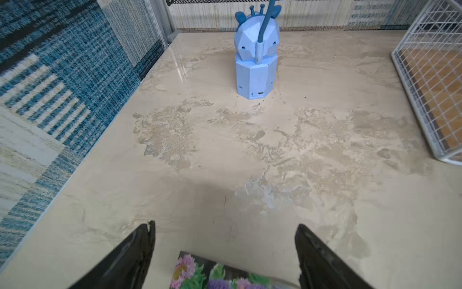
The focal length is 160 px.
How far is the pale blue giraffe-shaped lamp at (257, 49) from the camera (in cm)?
21.9
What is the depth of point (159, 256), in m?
0.16
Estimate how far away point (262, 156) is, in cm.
20.5
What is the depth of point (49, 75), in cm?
23.7
